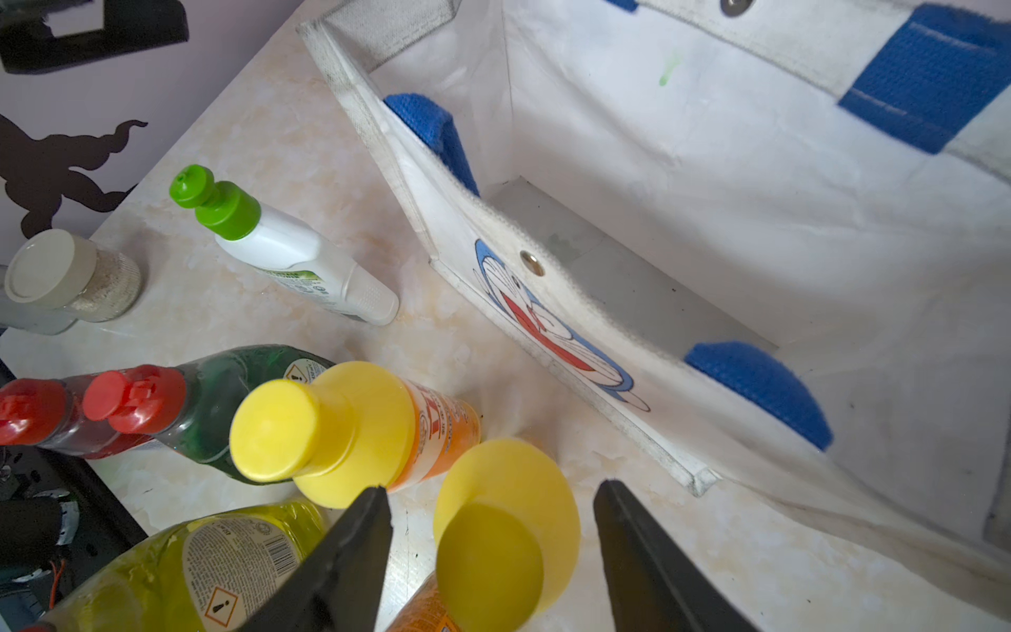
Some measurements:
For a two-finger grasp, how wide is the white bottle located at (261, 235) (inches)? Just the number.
1.8
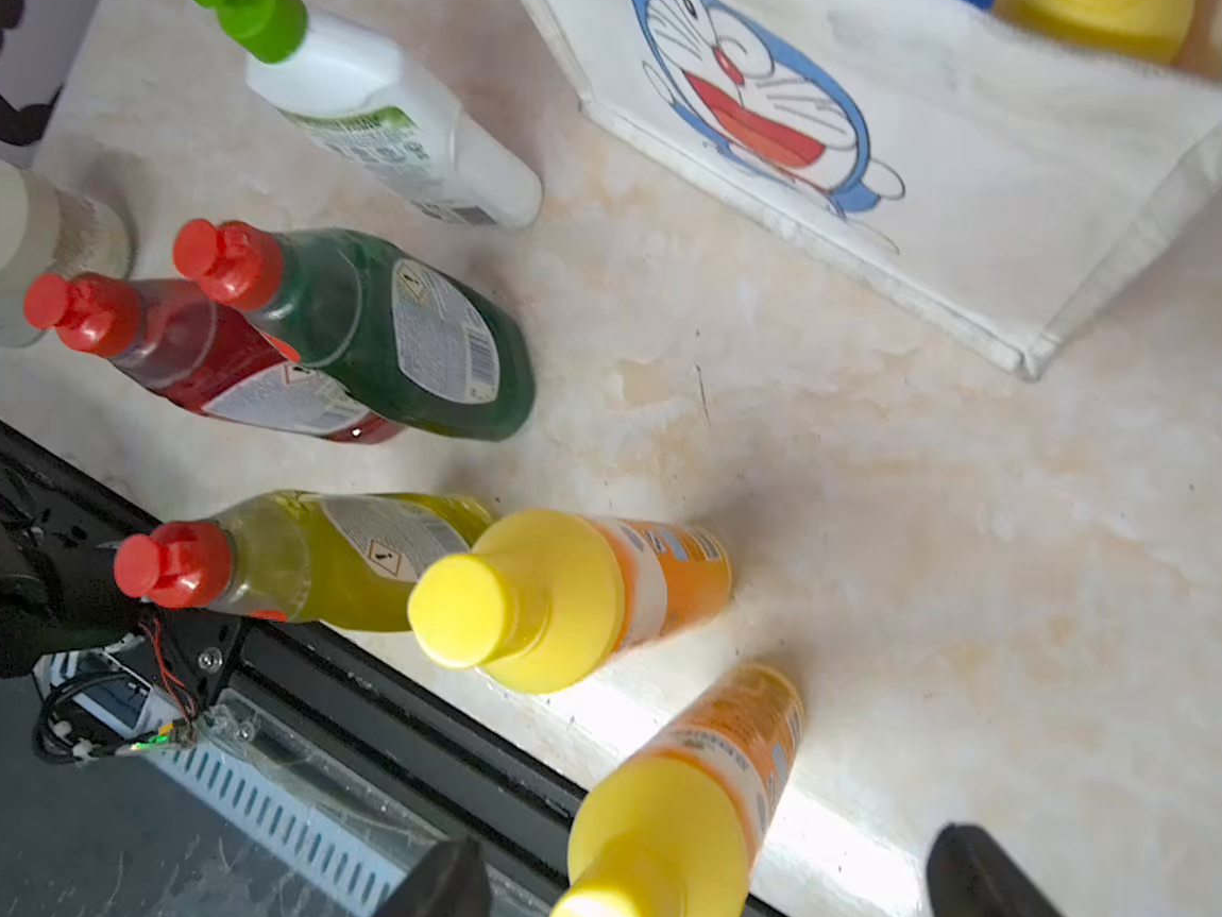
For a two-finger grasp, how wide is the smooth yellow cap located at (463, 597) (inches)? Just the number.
1.1
